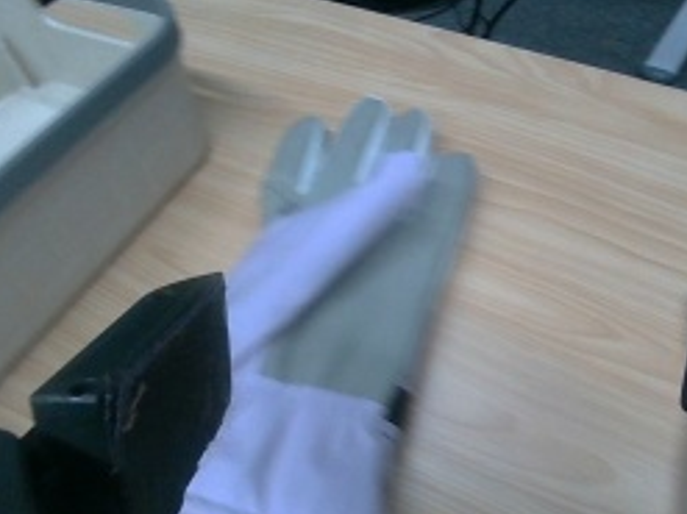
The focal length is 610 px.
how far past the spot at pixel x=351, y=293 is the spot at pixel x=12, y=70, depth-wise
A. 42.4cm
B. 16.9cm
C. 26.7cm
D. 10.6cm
B.
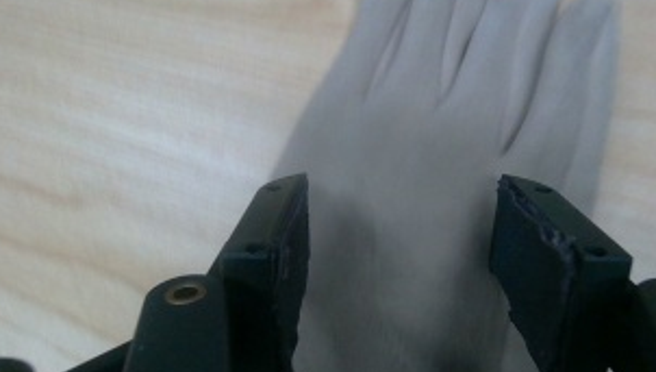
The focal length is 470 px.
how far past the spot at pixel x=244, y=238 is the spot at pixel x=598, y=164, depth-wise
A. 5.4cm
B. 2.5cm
A.
